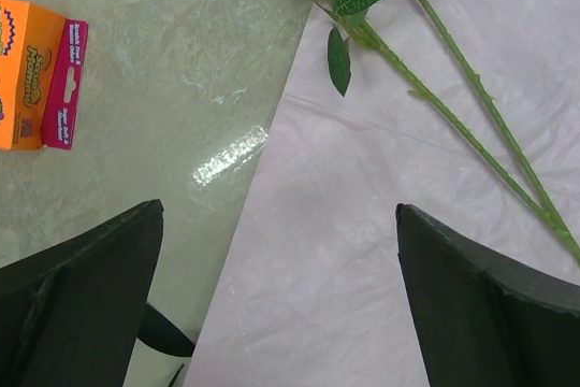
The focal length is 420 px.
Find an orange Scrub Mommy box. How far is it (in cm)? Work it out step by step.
Position in the image: (16, 52)
Endpoints: (2, 148), (20, 1)
Apparent span = √((20 - 2)² + (148 - 1)²) = 148 px
Actual span ≈ 10.1 cm
Depth = focal length × actual span / apparent span = 420 × 10.1 / 148 = 28.7 cm
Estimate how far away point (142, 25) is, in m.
0.32
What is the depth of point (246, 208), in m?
0.31
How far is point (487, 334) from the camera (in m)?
0.08
